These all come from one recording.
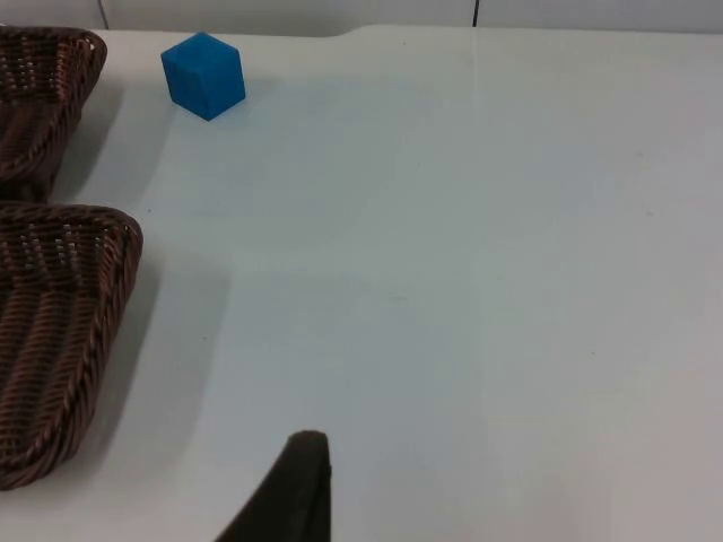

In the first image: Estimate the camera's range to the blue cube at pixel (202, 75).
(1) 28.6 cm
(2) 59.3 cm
(2) 59.3 cm

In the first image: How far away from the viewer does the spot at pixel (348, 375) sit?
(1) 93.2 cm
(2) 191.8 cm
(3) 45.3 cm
(3) 45.3 cm

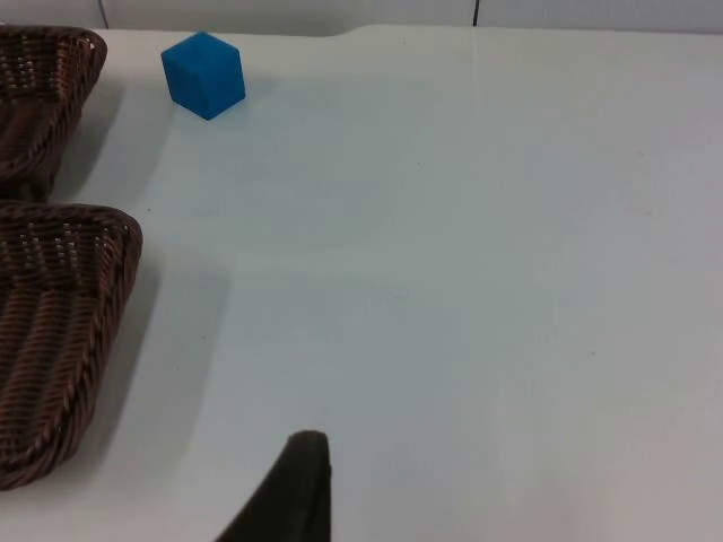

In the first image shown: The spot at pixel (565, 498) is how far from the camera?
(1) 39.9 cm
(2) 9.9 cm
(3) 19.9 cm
(1) 39.9 cm

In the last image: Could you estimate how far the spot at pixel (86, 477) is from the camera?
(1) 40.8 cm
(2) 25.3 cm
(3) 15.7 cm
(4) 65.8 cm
(1) 40.8 cm

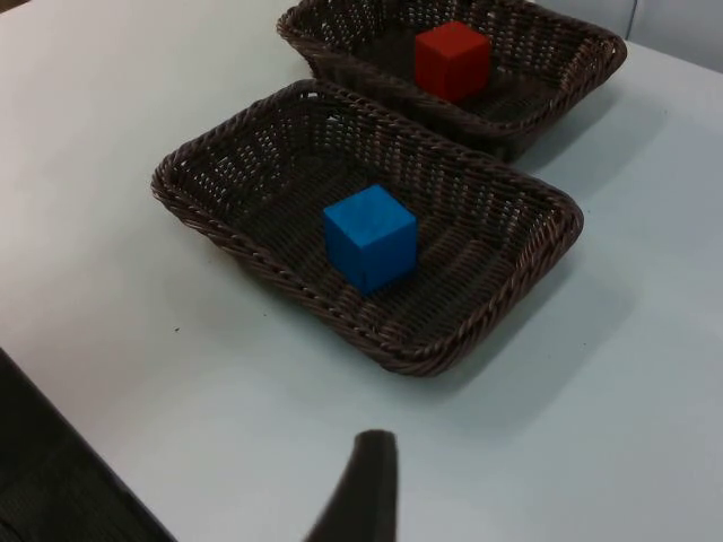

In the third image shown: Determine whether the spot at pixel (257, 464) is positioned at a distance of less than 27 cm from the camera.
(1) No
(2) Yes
(1) No

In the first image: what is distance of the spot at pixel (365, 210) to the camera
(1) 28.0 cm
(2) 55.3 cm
(2) 55.3 cm

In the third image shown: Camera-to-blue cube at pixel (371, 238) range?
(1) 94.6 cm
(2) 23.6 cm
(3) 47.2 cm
(3) 47.2 cm

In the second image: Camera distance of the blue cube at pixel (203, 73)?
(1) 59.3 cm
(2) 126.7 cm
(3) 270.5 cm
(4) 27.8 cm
(1) 59.3 cm

